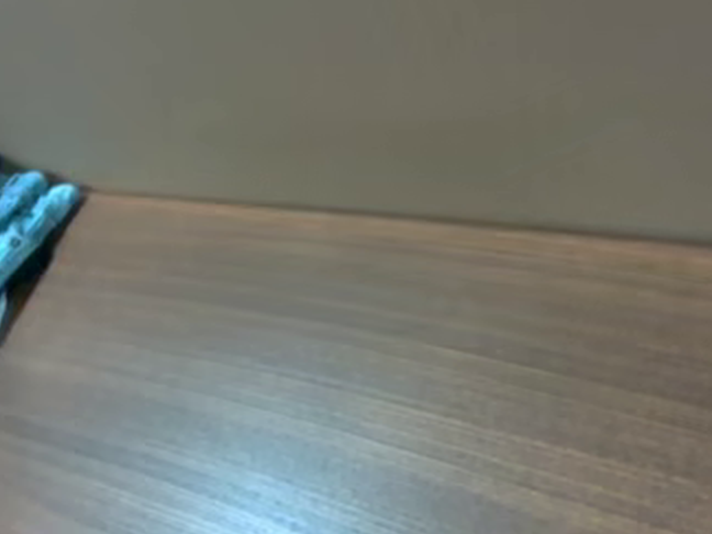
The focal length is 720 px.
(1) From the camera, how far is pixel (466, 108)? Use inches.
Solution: 15.4
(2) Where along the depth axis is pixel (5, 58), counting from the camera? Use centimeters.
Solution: 56.0
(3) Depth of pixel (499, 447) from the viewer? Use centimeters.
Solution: 37.9
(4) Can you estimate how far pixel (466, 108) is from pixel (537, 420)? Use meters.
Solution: 0.172
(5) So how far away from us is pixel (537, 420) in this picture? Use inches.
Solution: 15.0
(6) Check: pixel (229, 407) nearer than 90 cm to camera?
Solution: Yes.
